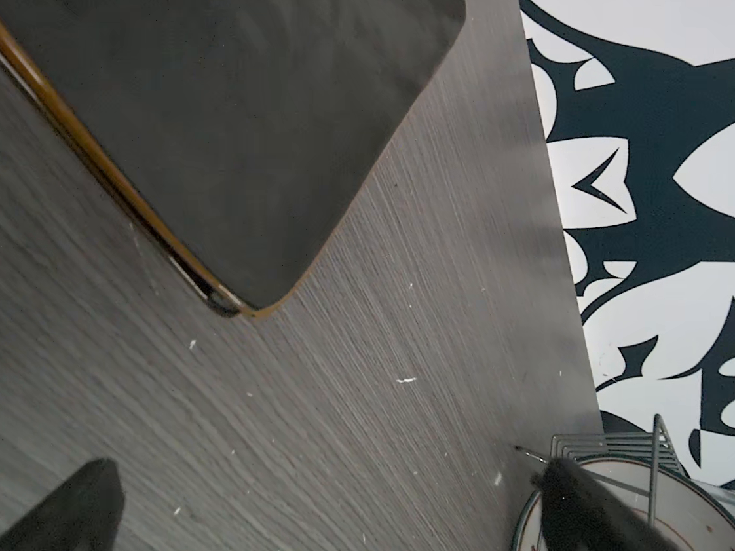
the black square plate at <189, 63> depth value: 120 millimetres
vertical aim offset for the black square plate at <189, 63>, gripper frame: 73 millimetres up
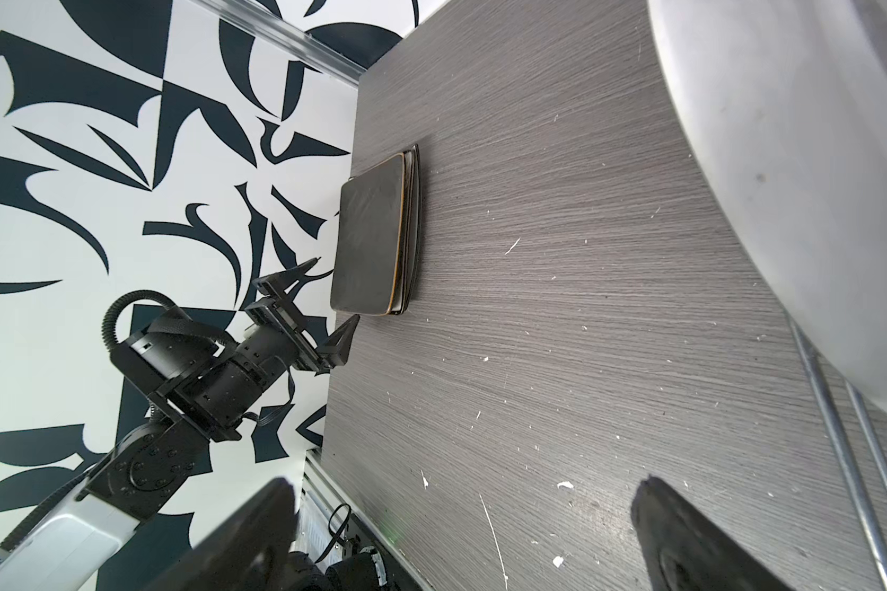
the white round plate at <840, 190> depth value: 83 millimetres
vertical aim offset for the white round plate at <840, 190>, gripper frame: 70 millimetres up
